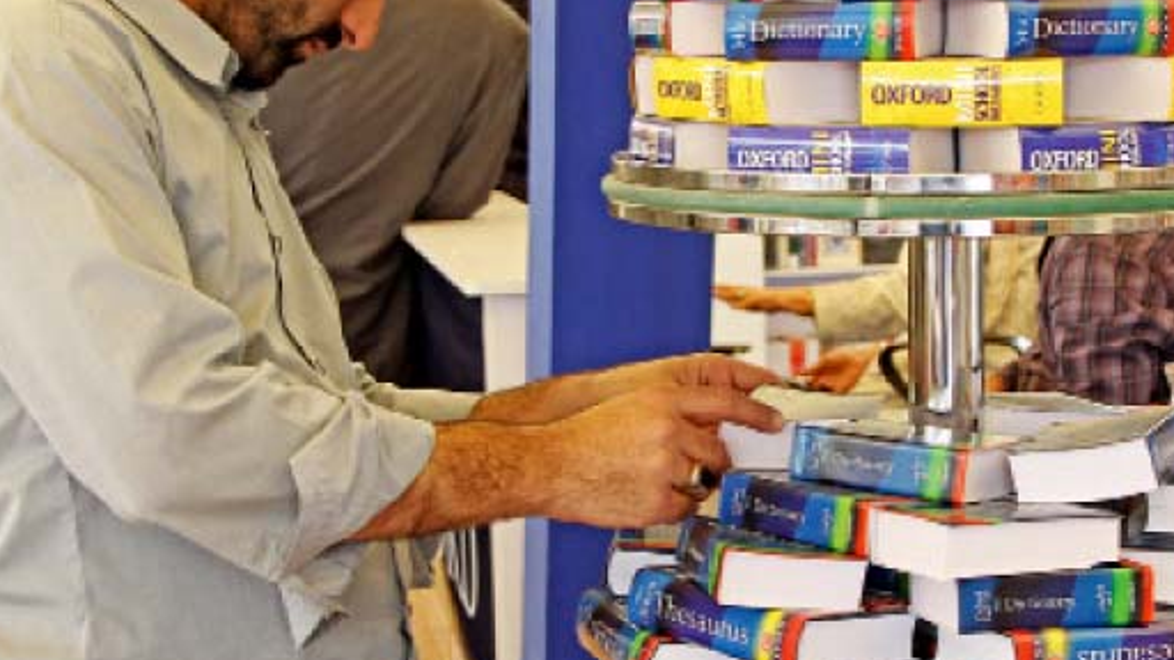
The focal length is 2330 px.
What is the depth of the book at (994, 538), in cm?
178.6
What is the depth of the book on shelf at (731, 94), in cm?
182.6
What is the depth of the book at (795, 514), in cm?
189.3
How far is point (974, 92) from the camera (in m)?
1.765
